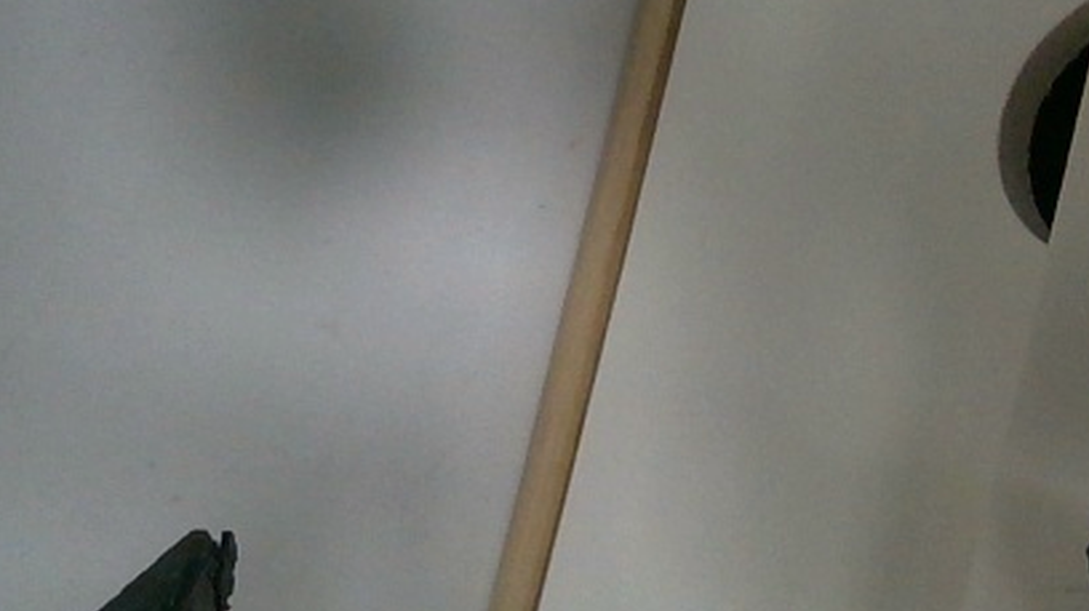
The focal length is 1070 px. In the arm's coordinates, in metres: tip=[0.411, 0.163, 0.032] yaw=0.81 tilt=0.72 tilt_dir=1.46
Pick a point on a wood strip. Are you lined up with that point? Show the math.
Wood strip: at (599, 257)
Going straight down, the gripper lands at: (615, 536)
Error right in the picture ~ 0.082 m
Error up in the picture ~ 0.016 m
Picture right, in the arm's axes = (cos(yaw), sin(yaw)) = (cos(0.81), sin(0.81)) = (0.689, 0.724)
Picture up, in the arm's axes = (-sin(yaw), cos(yaw)) = (-0.724, 0.689)
Move = error right * picture right + error up * picture up = 0.082 * (0.689, 0.724) + 0.016 * (-0.724, 0.689) = (0.045, 0.070) m
Goal = tip + move = (0.411, 0.163) + (0.045, 0.070) = (0.456, 0.233) m
Length of the move = sqrt(0.045**2 + 0.070**2) = 0.083 m
Lined up (within 0.02 m)? 0.083 >= 0.02, so no
